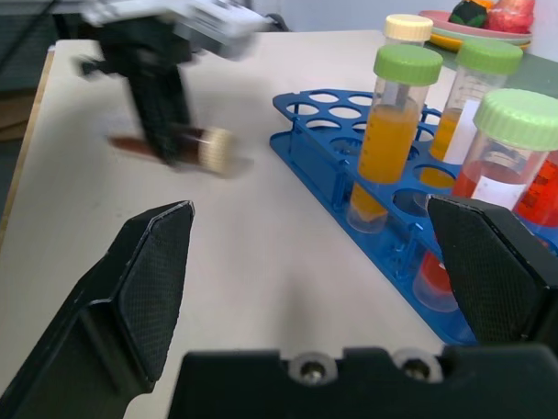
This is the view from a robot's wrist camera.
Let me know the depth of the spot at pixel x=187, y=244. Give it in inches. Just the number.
3.8
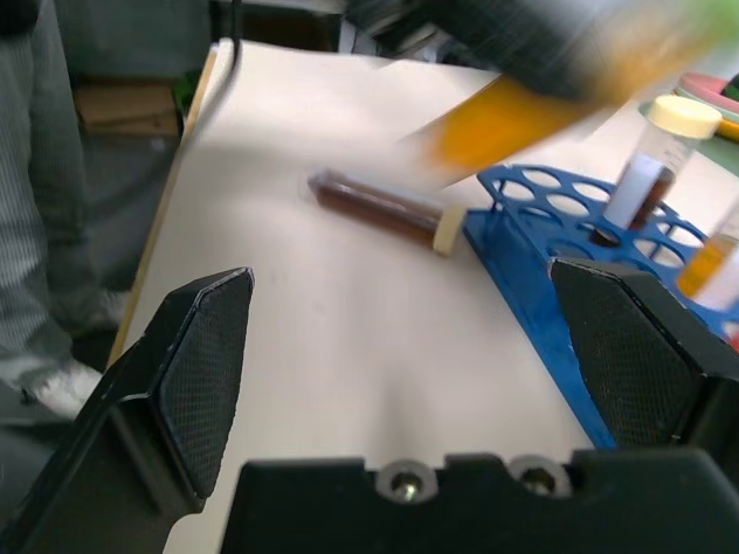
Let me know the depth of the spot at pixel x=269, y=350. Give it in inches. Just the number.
8.6
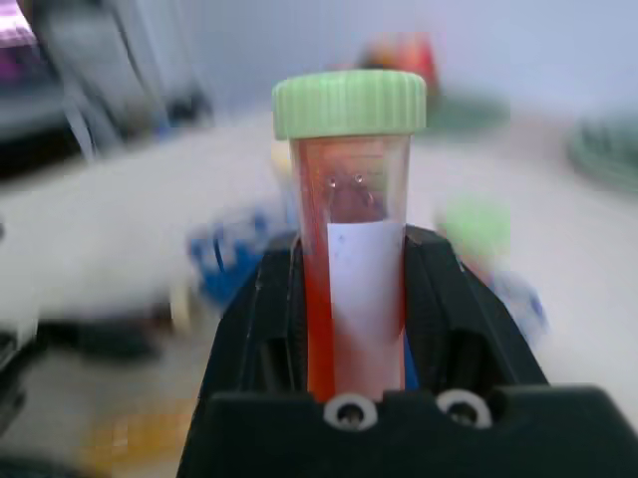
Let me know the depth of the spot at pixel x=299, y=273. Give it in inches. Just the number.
3.4
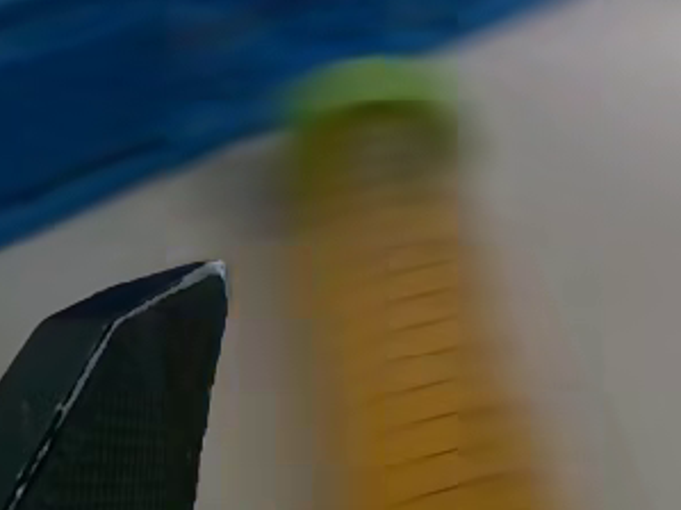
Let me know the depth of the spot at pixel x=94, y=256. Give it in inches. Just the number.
6.7
